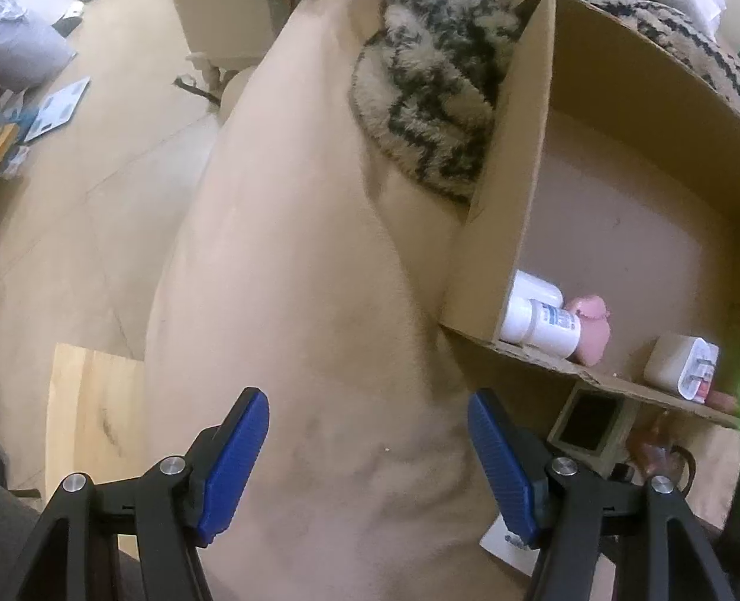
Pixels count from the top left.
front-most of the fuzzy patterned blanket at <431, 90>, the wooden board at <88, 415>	the fuzzy patterned blanket
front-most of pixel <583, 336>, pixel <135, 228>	pixel <583, 336>
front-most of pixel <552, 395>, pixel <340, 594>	pixel <340, 594>
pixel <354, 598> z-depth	0.157 m
